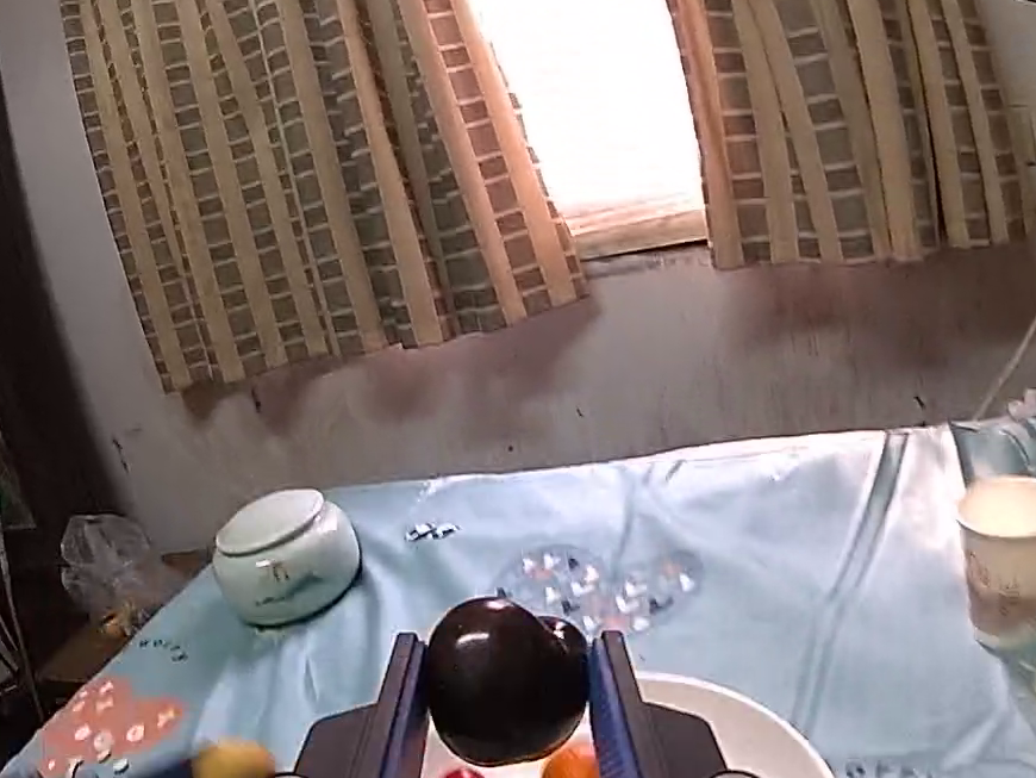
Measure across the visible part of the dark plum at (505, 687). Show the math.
Actual size: about 2.9 cm
Edge pixels: (505, 598), (505, 765)
Size in pixels = 765 - 598 = 167 px
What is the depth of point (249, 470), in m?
1.49
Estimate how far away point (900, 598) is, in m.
0.43
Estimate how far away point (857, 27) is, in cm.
68.4
